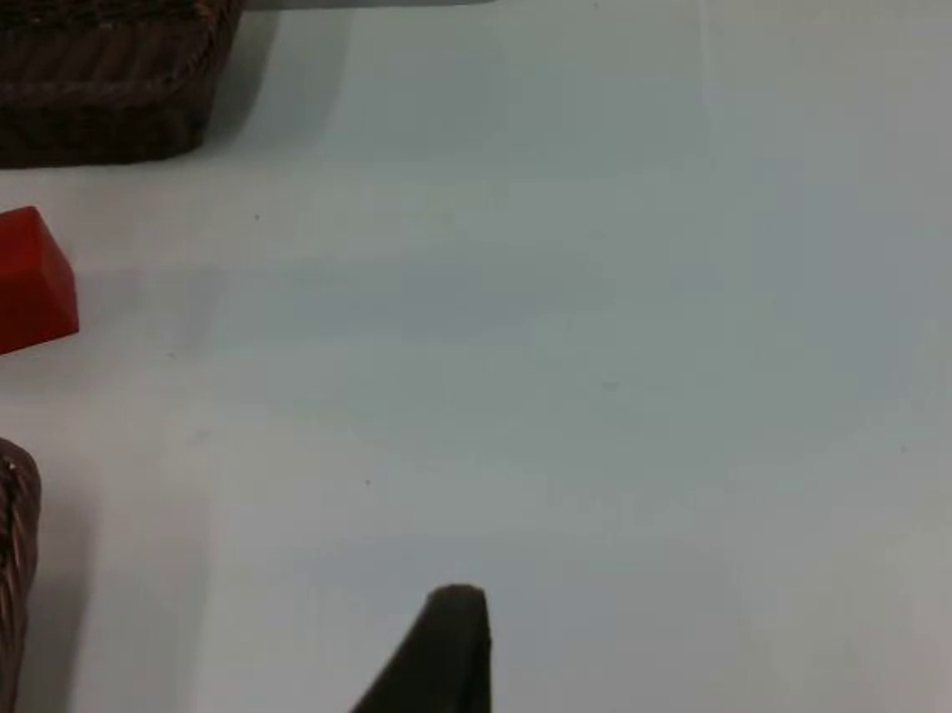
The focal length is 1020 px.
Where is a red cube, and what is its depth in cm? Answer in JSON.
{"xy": [32, 284], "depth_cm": 50.4}
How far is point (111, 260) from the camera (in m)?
0.57
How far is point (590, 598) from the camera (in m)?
0.42
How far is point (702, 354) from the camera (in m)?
0.51
